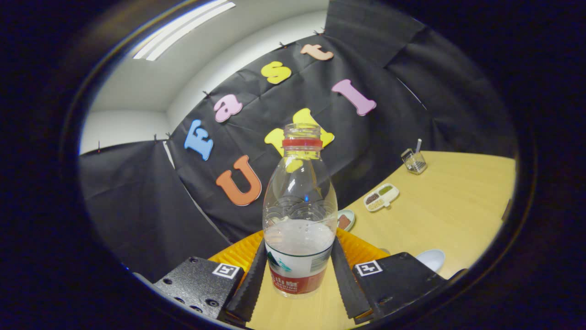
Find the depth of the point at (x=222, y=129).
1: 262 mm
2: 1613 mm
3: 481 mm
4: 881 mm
4
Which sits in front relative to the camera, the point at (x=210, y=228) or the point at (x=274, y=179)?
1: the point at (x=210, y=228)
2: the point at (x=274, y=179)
2
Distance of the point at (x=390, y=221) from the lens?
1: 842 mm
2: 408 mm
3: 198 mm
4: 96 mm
2
